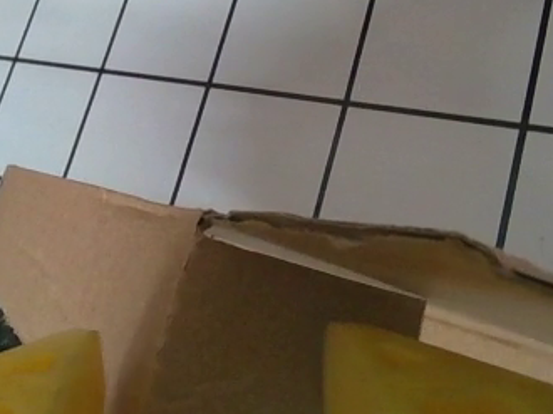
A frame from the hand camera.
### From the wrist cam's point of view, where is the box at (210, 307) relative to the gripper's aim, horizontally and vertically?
Move the gripper 0.0 cm left and 0.9 cm up.

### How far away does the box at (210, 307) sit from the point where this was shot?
It's about 9.1 cm away.

